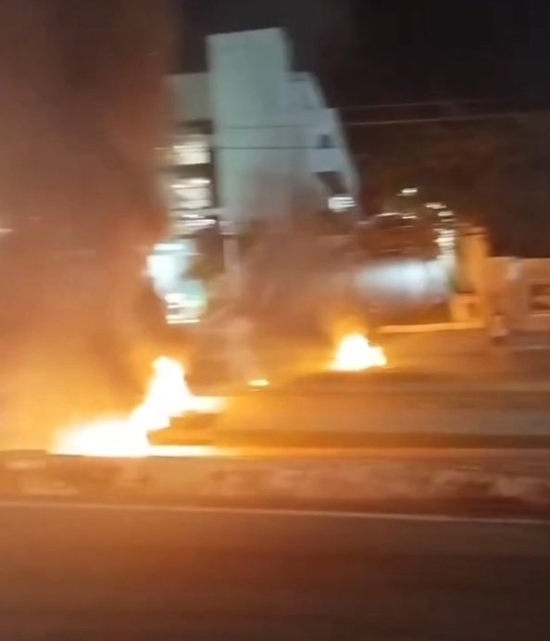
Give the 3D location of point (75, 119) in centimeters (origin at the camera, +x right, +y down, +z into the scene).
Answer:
(-257, -259, 1781)

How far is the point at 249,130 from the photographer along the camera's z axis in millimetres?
35375

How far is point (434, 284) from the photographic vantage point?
3291 cm

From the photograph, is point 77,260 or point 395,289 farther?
point 395,289

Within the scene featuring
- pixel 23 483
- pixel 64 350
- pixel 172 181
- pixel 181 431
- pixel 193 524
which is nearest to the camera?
pixel 193 524

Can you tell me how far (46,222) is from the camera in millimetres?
17938

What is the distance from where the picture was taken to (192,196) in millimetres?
33531

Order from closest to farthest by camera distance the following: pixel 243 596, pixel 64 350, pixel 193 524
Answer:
pixel 243 596
pixel 193 524
pixel 64 350

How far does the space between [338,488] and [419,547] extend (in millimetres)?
1796

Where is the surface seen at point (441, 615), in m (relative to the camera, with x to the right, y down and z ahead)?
(0.70, 1.24, 5.82)

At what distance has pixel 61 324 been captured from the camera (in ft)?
56.6

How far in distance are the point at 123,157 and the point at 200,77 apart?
17.4m

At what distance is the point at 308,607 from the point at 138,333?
12.6 m

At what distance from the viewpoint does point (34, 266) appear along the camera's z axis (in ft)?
58.8

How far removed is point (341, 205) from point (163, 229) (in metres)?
16.5

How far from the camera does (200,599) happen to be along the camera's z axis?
6.16 m

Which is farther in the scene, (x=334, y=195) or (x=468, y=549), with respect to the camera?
(x=334, y=195)

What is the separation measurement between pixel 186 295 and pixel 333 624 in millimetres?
25688

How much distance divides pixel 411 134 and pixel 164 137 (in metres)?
16.5

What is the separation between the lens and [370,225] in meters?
34.3

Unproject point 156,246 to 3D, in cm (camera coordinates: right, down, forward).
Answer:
(-173, -107, 2011)

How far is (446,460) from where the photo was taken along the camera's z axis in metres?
10.4

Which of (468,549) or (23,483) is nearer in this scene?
(468,549)
